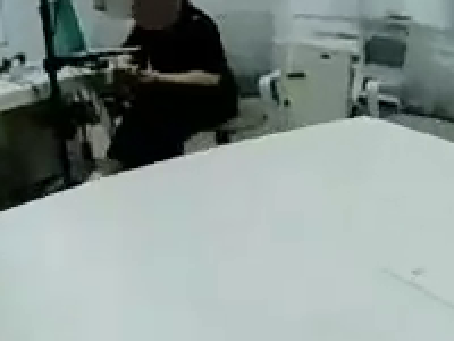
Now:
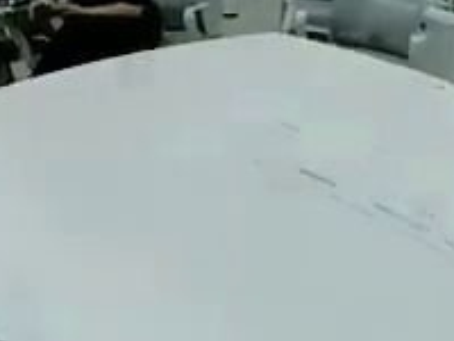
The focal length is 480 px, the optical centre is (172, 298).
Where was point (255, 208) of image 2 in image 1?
[402, 339]
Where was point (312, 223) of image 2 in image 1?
out of view
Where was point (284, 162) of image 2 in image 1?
[416, 285]
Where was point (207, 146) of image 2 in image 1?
[344, 265]
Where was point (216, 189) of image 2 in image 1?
[365, 318]
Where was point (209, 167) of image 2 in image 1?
[352, 290]
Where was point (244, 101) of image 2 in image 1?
[362, 208]
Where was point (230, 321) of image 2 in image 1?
out of view
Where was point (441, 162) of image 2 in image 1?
out of view
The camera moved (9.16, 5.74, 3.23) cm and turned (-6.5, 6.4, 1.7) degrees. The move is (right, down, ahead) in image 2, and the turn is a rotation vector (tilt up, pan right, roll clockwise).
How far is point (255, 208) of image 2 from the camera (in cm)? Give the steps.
Same point in image 1: (402, 339)
Lens distortion: too large to triangulate
Estimated depth ~ 37.7 cm
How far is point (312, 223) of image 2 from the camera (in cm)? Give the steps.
Same point in image 1: out of view, so can't triangulate
Estimated depth ~ 35.7 cm
